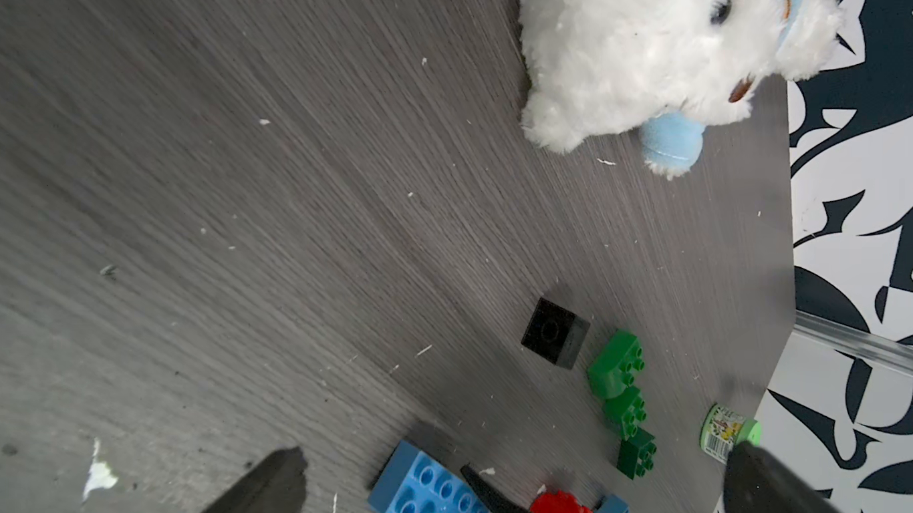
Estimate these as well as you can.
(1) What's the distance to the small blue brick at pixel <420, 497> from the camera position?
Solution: 23.1cm
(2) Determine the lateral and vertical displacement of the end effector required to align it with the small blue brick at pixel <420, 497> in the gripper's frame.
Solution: left 4.6cm, down 13.5cm
